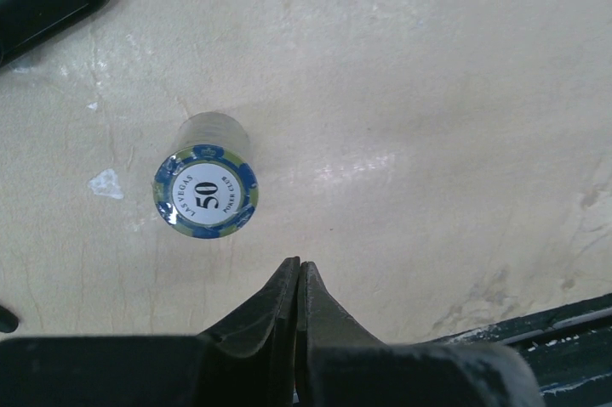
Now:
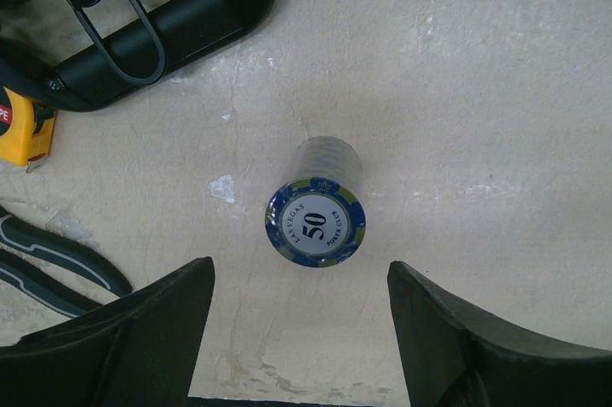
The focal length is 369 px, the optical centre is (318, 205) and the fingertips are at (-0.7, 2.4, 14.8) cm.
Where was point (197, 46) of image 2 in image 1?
[38, 27]
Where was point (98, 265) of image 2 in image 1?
out of view
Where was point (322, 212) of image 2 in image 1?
[212, 180]
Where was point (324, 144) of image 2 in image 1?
[205, 118]
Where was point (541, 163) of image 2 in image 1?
[408, 111]
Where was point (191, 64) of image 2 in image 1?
[35, 49]
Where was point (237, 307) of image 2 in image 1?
[149, 309]
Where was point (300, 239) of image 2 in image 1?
[195, 211]
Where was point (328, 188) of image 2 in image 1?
[212, 154]
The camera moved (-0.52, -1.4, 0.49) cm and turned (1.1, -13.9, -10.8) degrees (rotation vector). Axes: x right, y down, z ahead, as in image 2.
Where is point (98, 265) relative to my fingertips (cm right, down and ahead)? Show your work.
In image 1: out of view, so can't triangulate
Depth ≈ 23.7 cm
Right of the camera ≈ -14.3 cm
Down from the camera ≈ 3.9 cm
Offset = (right, down, depth) − fingertips = (-14.3, 3.9, 23.7) − (-0.7, 2.4, 14.8) = (-13.6, 1.5, 8.9) cm
Between the fingers? no
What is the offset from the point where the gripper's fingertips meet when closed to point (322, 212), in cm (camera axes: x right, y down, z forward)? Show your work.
In image 1: (212, 180)
Lens distortion: small
Corrected for the turn = (212, 180) rotated by (-1.1, 13.9, 10.8) degrees = (309, 177)
Disparity in y = 177 − 212 = -35 px
Pixels from centre = 177 − 205 = -28 px
Depth = (focal length × move down − pixels from centre × move ahead) / disparity = (369 × (-1.4) − (-28) × 0.49) / (-35) = (-516.6 − (-13.72)) / (-35) = -502.88 / (-35) = 14.4 cm
Right of the camera = (x − centre x) × depth / focal length = (322 − 318) × 14.4 / 369 = 0.2 cm
Down from the camera = (y − centre y) × depth / focal length = (212 − 205) × 14.4 / 369 = 0.3 cm
Offset = (right, down, depth) − fingertips = (0.2, 0.3, 14.4) − (-0.7, 2.4, 14.8) = (0.9, -2.1, -0.4) cm
Between the fingers? maybe
